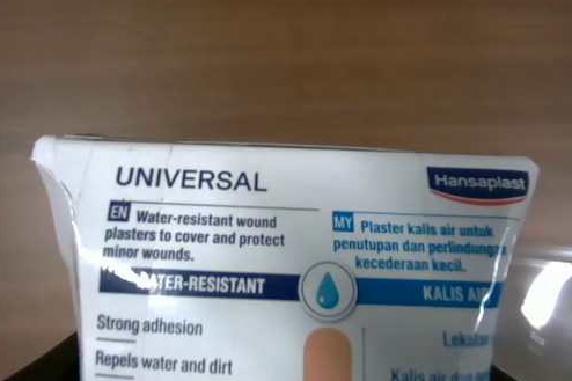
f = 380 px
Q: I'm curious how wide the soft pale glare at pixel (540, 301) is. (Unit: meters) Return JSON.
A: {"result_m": 0.021}
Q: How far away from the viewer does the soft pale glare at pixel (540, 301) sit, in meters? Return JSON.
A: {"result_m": 0.265}
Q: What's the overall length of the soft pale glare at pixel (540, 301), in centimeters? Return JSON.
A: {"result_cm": 5.0}
